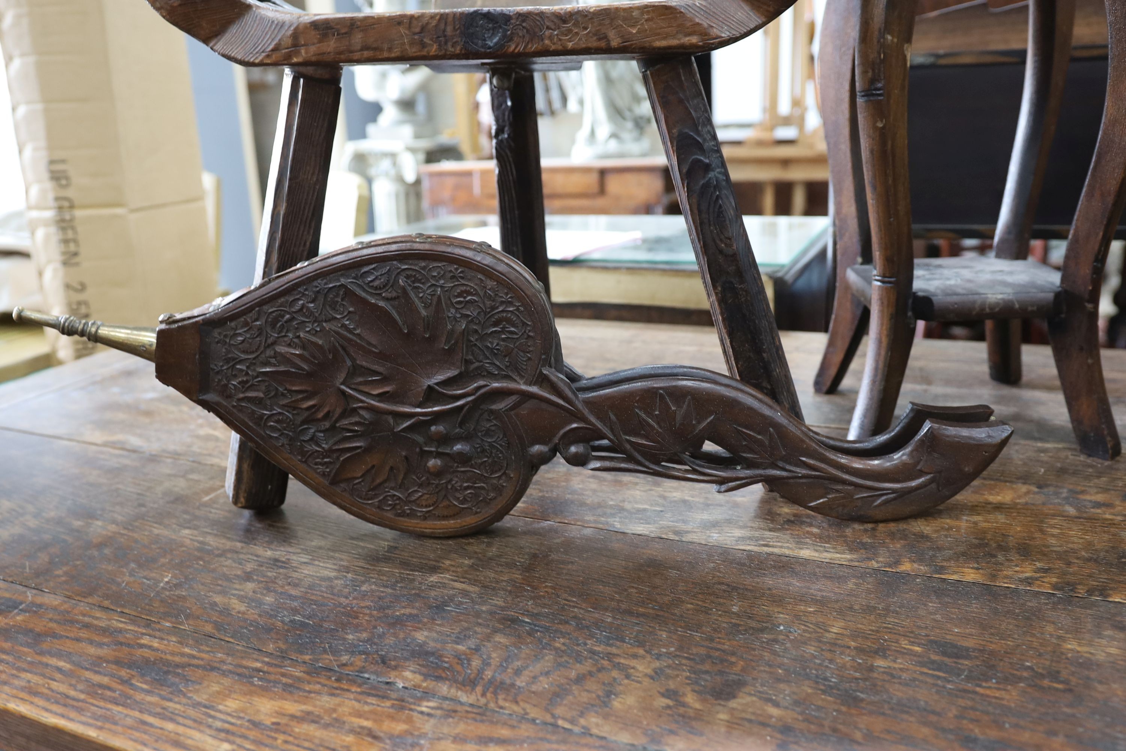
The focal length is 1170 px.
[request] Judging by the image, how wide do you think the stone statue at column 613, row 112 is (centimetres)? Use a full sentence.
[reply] The stone statue at column 613, row 112 is roughly 17.0 centimetres across.
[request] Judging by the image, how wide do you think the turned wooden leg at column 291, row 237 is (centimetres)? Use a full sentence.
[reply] The turned wooden leg at column 291, row 237 is roughly 3.8 centimetres across.
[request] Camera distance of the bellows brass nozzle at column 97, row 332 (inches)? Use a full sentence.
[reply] From the lens, the bellows brass nozzle at column 97, row 332 is about 31.5 inches away.
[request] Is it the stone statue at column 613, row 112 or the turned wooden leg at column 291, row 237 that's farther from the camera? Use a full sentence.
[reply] Of the stone statue at column 613, row 112 and the turned wooden leg at column 291, row 237, the one farther from the camera is the stone statue.
